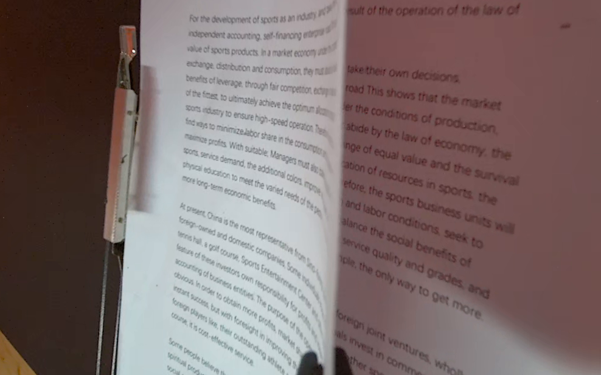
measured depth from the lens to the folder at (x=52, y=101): 0.299 meters
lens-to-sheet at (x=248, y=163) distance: 0.181 meters
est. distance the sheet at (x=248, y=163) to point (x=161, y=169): 0.064 meters
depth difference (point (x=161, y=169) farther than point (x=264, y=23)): 0.053 meters
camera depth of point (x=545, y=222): 0.111 meters
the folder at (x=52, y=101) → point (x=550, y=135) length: 0.314 meters
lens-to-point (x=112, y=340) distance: 0.264 meters
